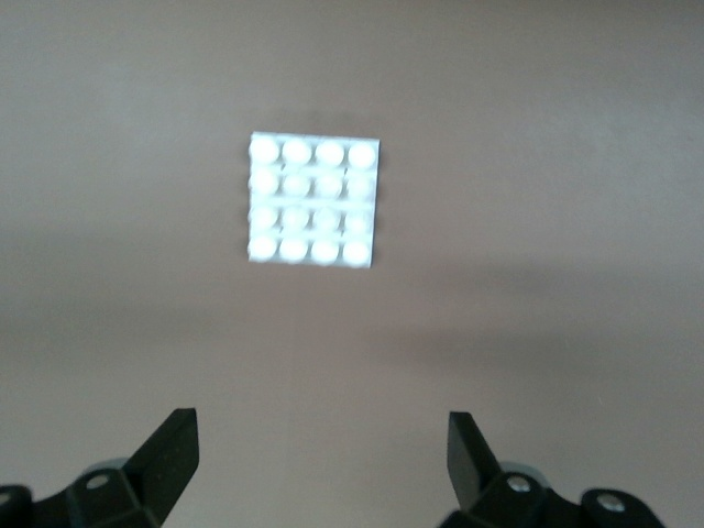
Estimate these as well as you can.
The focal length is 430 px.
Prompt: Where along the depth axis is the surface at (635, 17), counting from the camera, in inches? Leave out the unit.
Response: 15.7

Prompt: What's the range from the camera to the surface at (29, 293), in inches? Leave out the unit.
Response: 18.1

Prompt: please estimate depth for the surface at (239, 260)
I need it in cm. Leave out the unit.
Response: 45.0

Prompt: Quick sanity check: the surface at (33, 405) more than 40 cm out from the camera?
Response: Yes.

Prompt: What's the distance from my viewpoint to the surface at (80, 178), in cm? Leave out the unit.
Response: 43.5

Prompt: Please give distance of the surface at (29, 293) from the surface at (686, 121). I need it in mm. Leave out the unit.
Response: 705

